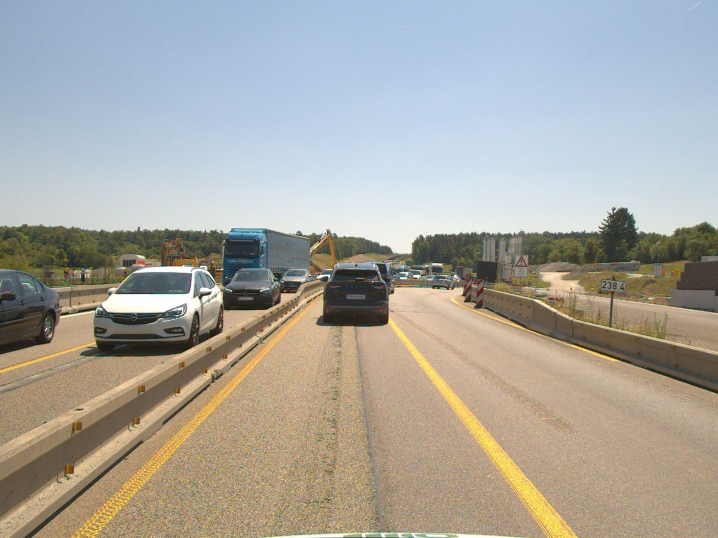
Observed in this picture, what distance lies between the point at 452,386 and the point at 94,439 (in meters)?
5.38

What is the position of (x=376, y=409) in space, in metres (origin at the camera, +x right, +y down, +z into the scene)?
(0.19, 1.44, 7.76)

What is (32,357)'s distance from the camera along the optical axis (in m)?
12.3

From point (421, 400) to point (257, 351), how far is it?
5.38 m

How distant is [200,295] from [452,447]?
8.80 meters

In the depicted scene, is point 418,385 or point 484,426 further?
point 418,385

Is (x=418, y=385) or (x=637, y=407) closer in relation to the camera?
(x=637, y=407)

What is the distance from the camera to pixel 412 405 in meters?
7.98

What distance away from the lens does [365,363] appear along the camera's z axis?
11335 mm

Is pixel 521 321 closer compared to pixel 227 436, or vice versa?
pixel 227 436

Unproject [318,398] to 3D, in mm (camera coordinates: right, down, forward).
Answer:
(-471, 1434, 8406)

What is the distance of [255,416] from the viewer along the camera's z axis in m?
7.45

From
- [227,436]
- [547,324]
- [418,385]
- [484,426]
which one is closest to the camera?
[227,436]

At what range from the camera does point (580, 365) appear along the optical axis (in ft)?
40.2

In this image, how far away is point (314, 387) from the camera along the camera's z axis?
362 inches

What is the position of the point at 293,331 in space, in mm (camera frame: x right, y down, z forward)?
(-1568, 1412, 17329)

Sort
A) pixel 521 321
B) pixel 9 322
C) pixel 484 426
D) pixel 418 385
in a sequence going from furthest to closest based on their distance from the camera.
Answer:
pixel 521 321, pixel 9 322, pixel 418 385, pixel 484 426

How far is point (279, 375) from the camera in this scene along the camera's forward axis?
1012 centimetres

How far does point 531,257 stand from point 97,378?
6090cm

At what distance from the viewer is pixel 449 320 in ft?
70.5

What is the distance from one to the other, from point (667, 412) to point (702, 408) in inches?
31.7

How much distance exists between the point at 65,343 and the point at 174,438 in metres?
9.06

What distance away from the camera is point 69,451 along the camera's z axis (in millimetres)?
4768
